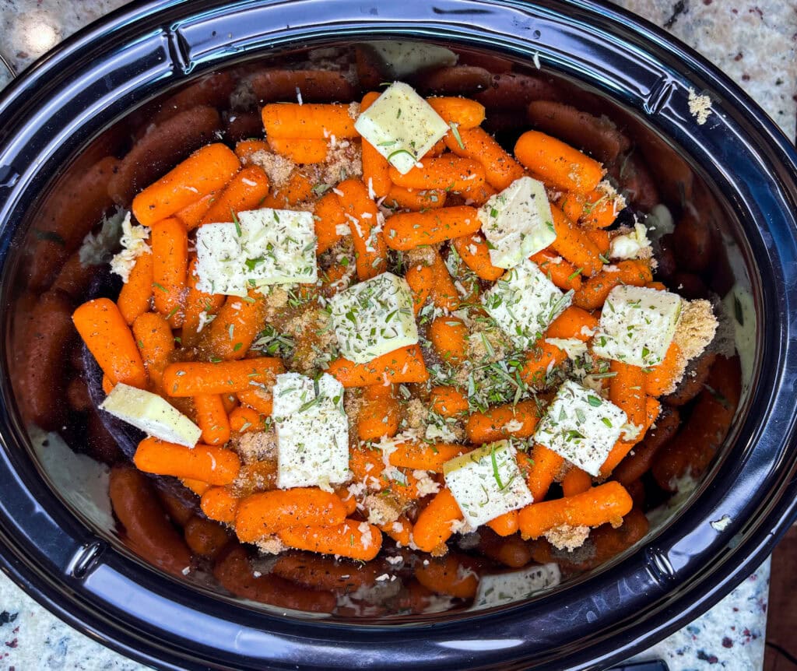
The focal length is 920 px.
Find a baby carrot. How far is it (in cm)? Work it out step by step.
Location: (219, 375)
Opposite edges: (163, 381), (283, 369)
Apparent size = √((283 − 163)² + (381 − 369)²) = 121 px
Actual size ≈ 5.7 cm
Depth = focal length × actual size ÷ apparent size = 920 × 5.7 ÷ 121 = 43.3 cm
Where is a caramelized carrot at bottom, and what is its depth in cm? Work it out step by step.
Location: (577, 510)
Opposite edges: (521, 523), (630, 498)
Apparent size = √((630 − 521)² + (523 − 498)²) = 112 px
Actual size ≈ 5.4 cm
Depth = focal length × actual size ÷ apparent size = 920 × 5.4 ÷ 112 = 44.4 cm
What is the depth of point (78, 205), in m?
0.43
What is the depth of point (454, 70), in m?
0.43
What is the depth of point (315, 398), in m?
0.44
